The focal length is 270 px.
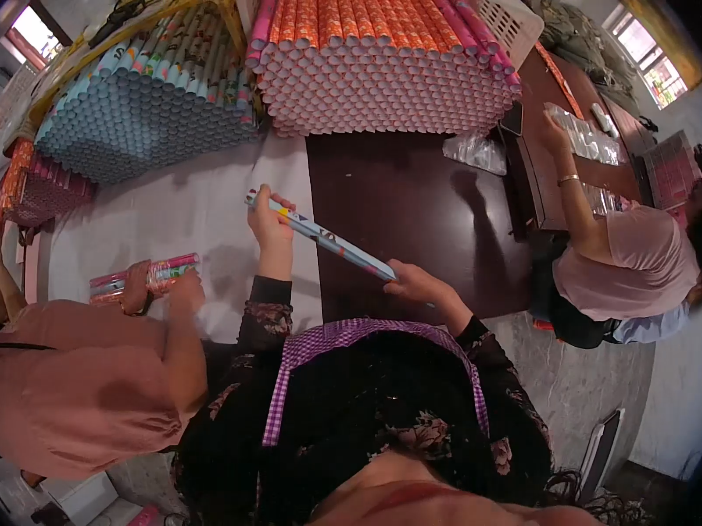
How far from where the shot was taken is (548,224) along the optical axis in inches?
24.05

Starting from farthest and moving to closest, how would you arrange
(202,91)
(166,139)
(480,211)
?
(480,211)
(166,139)
(202,91)

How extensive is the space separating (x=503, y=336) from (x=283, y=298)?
145.7 centimetres

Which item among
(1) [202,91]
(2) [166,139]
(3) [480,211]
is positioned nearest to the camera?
(1) [202,91]

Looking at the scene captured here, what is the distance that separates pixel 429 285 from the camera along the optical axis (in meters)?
0.481

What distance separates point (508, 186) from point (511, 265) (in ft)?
0.776

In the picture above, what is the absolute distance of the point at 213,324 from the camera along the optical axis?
585 millimetres

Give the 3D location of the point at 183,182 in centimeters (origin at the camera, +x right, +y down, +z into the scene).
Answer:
(-48.4, -23.6, 64.8)

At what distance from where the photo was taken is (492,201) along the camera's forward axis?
2.297 ft

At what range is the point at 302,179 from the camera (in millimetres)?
661

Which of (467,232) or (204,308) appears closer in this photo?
(204,308)

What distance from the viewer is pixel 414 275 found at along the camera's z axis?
0.496 m

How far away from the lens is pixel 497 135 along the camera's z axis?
2.376ft

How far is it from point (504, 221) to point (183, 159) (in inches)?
37.92

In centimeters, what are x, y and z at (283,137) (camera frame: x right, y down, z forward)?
(-18.1, -34.5, 66.8)

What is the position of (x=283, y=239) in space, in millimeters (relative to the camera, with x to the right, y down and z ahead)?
(-114, -40, 447)

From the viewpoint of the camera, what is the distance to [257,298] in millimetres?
437

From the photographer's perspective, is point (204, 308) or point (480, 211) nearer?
point (204, 308)

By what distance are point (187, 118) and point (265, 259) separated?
1.398 feet

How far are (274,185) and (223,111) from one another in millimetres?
237

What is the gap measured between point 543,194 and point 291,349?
30.14 inches

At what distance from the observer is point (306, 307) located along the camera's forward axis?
62.5 centimetres
